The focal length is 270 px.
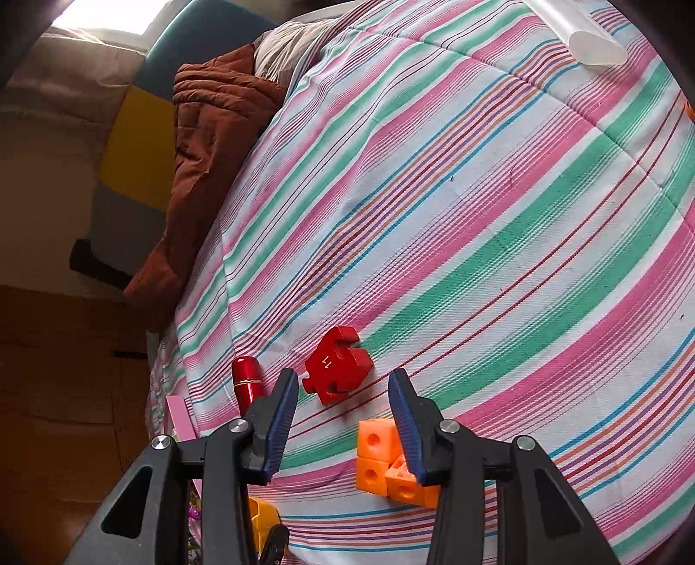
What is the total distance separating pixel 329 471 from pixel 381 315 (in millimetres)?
111

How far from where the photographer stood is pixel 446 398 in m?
0.117

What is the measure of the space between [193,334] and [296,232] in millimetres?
247

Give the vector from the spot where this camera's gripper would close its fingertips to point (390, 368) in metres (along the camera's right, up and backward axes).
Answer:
(0.026, 0.001, -0.012)

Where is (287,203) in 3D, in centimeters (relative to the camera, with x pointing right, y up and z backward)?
(-5.0, 9.3, -23.2)

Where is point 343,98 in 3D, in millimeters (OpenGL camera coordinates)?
(2, 194, -199)

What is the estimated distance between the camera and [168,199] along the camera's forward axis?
2.434 feet

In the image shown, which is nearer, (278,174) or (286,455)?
(286,455)

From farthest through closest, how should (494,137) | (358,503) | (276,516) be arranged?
(276,516) → (358,503) → (494,137)

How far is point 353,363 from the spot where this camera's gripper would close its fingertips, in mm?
14

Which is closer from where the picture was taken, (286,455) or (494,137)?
(494,137)

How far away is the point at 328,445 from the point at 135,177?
984 mm

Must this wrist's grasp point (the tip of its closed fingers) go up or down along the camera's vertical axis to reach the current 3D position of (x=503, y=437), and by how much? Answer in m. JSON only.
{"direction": "down", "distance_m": 0.024}

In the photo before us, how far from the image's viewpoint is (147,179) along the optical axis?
0.654 metres

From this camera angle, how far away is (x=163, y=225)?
0.808 m

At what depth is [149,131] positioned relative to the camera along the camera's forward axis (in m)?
0.540

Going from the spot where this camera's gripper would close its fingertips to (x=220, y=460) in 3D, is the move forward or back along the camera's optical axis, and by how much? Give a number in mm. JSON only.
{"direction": "back", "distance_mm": 69}

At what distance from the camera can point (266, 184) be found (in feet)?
0.850

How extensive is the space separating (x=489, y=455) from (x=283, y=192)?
0.255m

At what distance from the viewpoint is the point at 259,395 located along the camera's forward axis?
0.621 ft

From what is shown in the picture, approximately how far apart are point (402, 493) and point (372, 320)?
3.82 inches

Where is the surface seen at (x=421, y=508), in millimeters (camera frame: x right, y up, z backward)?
(43, -111, -109)

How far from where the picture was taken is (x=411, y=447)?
7.6 centimetres

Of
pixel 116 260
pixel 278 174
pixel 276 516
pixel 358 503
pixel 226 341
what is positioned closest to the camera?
pixel 358 503

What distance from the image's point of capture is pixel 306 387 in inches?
6.43

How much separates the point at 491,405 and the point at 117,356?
1.599 metres

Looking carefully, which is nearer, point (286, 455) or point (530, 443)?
point (530, 443)
